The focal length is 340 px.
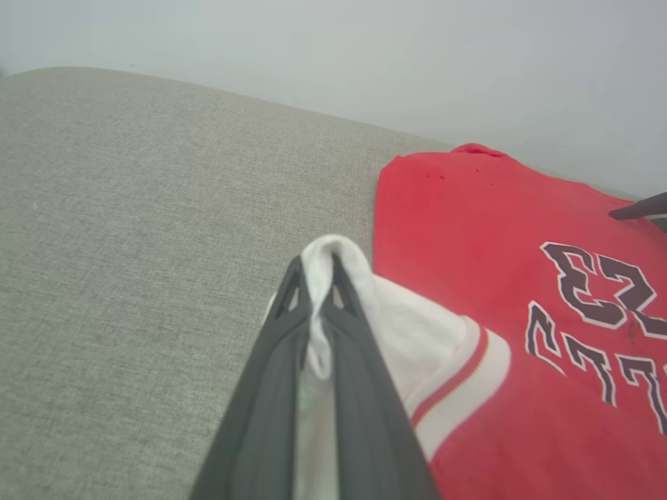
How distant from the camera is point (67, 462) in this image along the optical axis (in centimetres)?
12.6

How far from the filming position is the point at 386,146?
34.6cm

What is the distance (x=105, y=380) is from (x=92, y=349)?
1.7 cm

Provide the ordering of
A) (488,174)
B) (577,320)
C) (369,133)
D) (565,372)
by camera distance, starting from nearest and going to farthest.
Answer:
(565,372) → (577,320) → (488,174) → (369,133)

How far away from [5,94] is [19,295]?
0.862ft

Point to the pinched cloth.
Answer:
[324,277]

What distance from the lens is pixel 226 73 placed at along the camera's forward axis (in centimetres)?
54.4

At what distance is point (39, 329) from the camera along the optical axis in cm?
15.4

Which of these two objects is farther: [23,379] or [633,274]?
[633,274]

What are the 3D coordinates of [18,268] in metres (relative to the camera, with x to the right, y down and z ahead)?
(-0.165, 0.010, 0.171)

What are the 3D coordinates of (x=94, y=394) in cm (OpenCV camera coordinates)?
(-10.2, 6.2, 14.2)

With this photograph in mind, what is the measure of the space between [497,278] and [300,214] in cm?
14.0

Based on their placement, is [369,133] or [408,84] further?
[408,84]

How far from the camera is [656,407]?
184 millimetres

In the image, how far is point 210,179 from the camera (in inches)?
9.70

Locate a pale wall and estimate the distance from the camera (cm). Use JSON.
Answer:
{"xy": [306, 48], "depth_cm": 50.7}

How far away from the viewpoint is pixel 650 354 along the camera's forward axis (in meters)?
0.211

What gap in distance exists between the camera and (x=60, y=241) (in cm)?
18.7

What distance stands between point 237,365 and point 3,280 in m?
0.129
